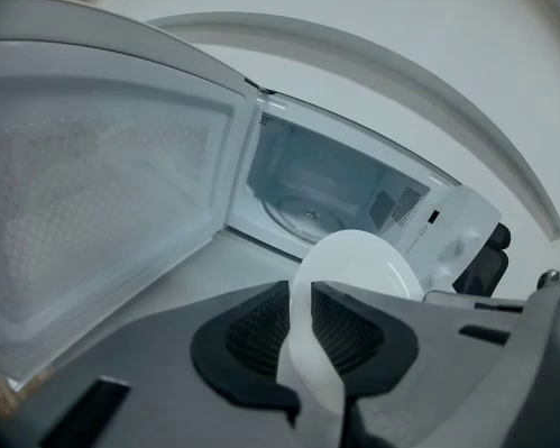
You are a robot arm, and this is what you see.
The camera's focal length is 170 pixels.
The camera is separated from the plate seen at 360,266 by 15 cm.
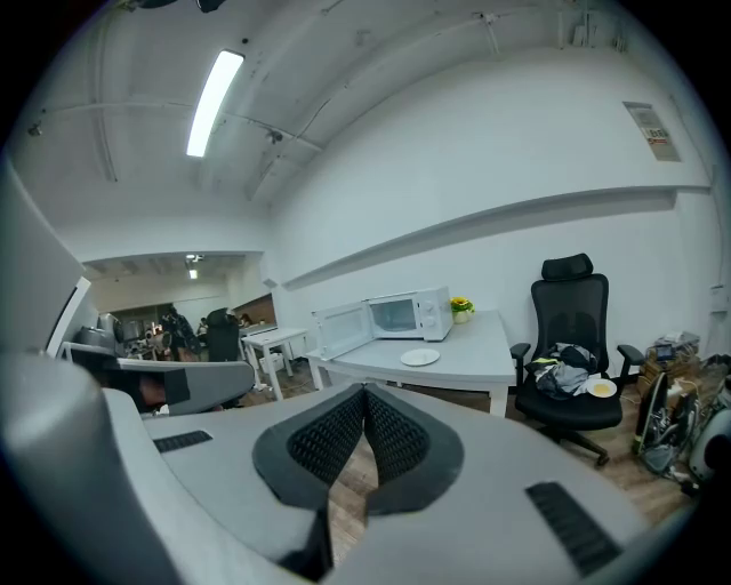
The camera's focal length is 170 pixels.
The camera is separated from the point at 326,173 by 191 cm.
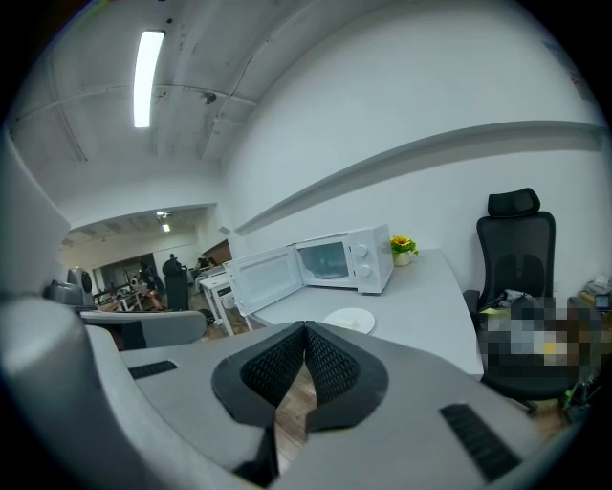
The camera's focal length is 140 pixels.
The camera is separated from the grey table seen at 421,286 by 46 cm.
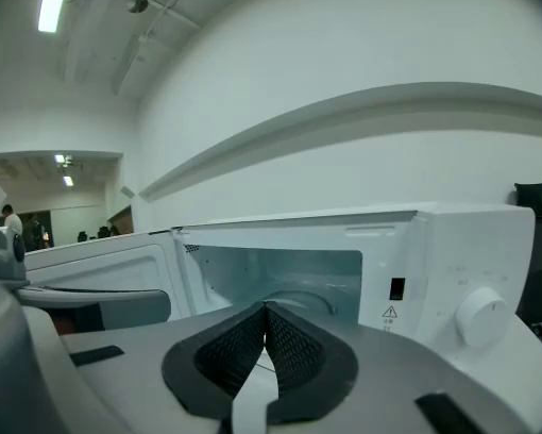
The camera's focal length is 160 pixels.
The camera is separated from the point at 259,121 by 80 cm.
